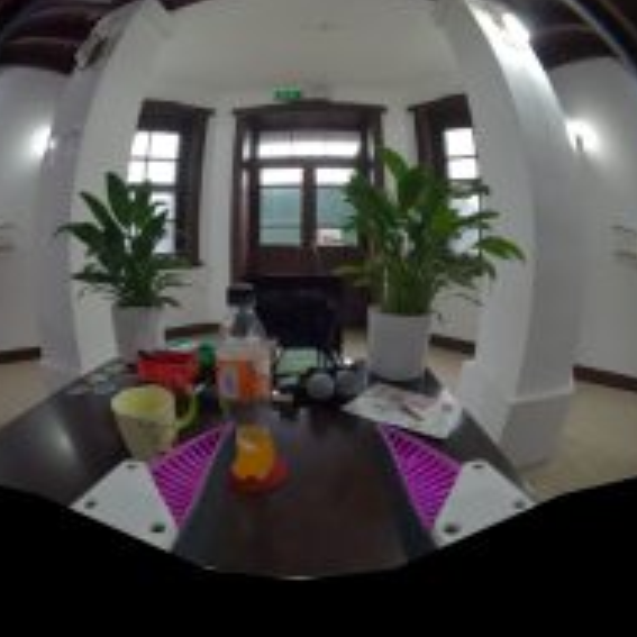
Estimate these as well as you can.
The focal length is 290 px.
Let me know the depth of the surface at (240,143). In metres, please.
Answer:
3.11 m
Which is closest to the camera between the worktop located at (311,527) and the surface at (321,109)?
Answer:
the worktop located at (311,527)
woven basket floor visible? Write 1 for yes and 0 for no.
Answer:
0
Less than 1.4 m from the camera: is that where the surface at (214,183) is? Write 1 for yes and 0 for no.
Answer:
0
